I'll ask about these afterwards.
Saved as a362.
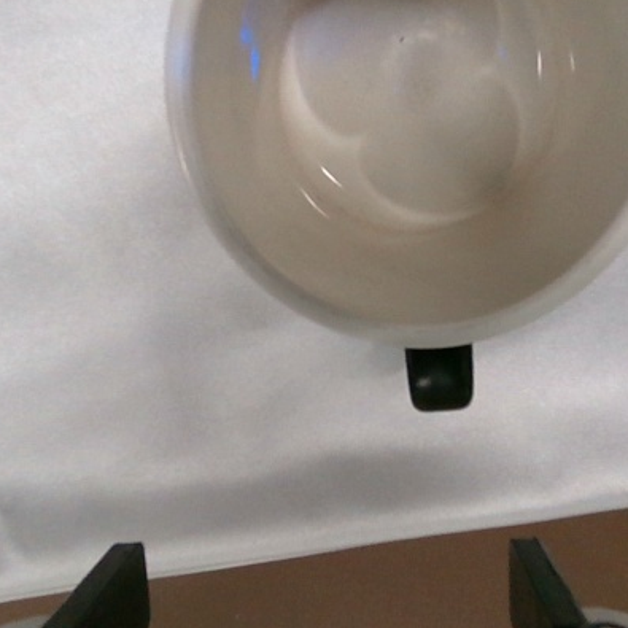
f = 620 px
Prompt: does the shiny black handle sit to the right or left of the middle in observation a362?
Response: right

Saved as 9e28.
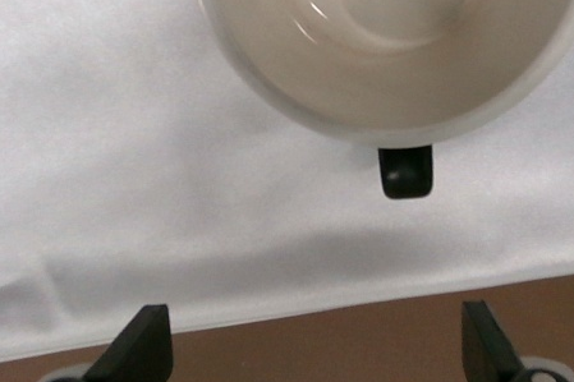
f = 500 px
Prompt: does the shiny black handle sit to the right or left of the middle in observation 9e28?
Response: right

